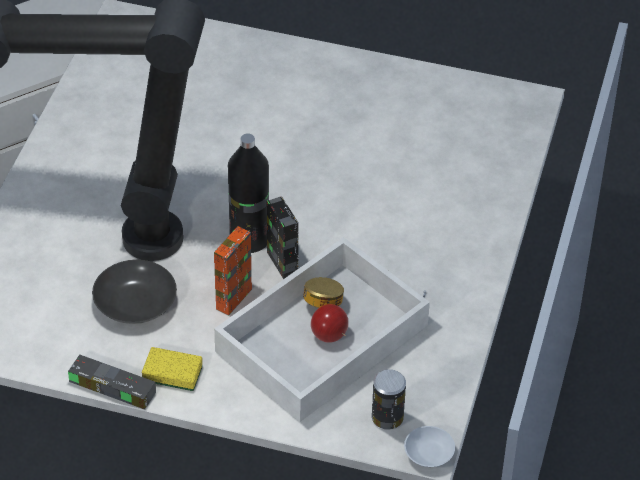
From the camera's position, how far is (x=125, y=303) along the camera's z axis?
4262 millimetres

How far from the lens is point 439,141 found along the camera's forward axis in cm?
462.2

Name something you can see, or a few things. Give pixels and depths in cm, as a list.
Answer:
- sponge (172, 368): 410.6 cm
- bowl (429, 446): 401.1 cm

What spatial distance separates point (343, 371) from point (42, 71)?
4.192 ft

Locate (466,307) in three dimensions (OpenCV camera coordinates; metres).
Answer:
(0.317, 0.146, 4.272)

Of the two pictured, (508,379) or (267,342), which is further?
(508,379)

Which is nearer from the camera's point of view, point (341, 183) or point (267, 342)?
point (267, 342)

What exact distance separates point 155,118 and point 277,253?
0.440m

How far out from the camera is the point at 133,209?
425.0 centimetres

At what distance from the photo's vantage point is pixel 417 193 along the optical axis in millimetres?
4505

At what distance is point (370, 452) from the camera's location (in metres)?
4.003

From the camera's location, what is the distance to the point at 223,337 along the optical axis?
4113mm

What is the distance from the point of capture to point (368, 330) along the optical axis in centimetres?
422.0

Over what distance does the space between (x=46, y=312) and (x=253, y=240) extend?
478 millimetres

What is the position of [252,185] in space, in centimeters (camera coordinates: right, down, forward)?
(-14.4, -11.6, 421.8)

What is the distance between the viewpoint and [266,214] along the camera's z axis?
431.5cm

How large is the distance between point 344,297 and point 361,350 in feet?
0.732
